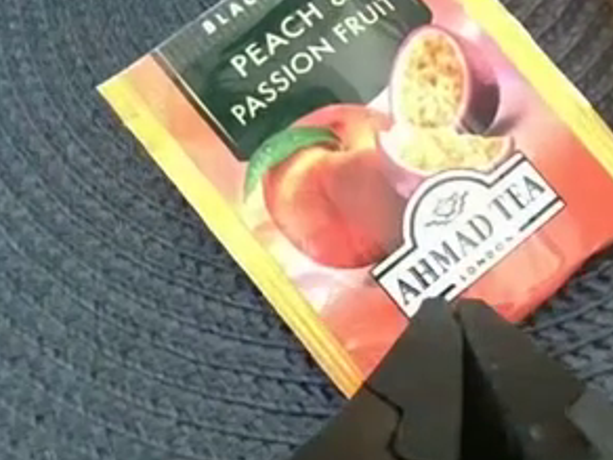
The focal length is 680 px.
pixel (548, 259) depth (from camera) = 10.8cm
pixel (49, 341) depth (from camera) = 12.2cm
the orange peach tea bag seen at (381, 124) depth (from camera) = 11.4cm
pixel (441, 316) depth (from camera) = 9.6cm
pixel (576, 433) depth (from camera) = 6.2cm
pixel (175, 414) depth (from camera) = 11.4cm
